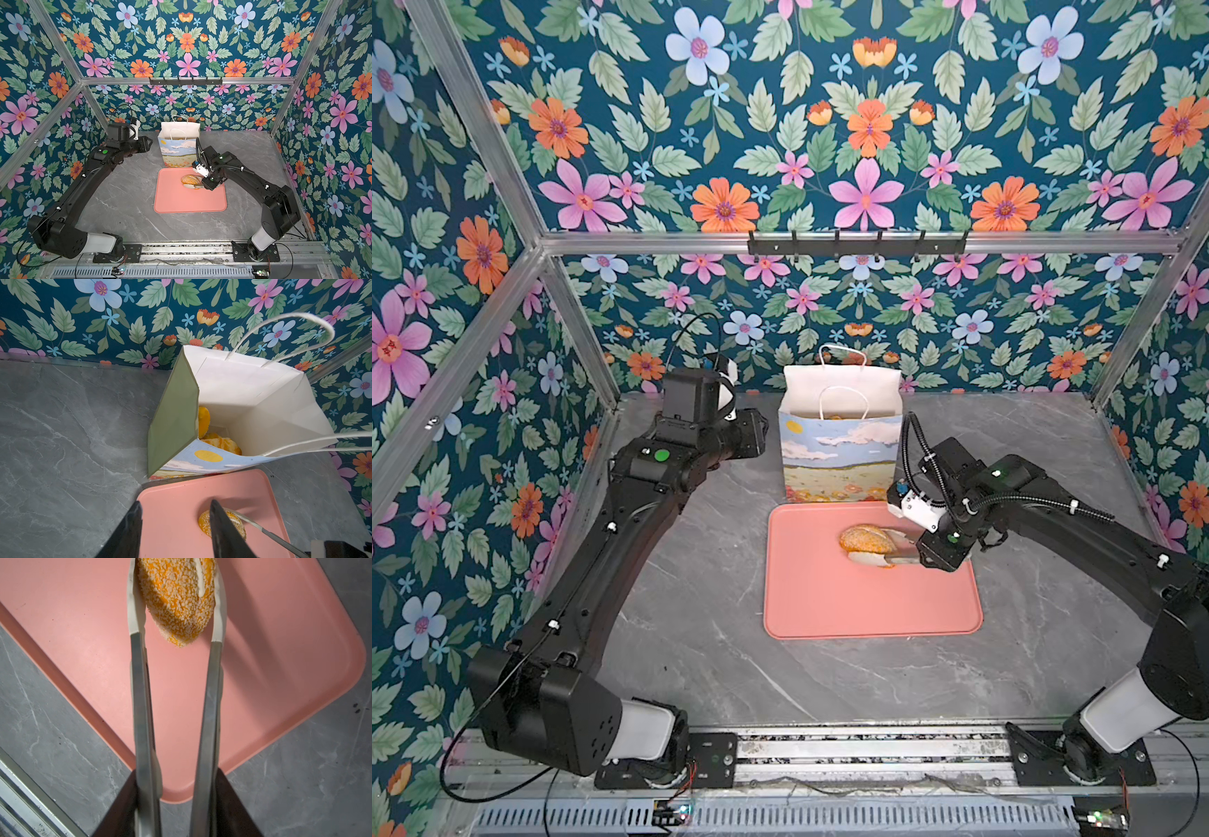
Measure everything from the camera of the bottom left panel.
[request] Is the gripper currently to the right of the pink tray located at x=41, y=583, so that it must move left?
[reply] Yes
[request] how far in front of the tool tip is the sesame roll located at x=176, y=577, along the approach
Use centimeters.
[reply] About 6.6 cm
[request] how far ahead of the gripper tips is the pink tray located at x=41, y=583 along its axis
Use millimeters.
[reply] About 148 mm
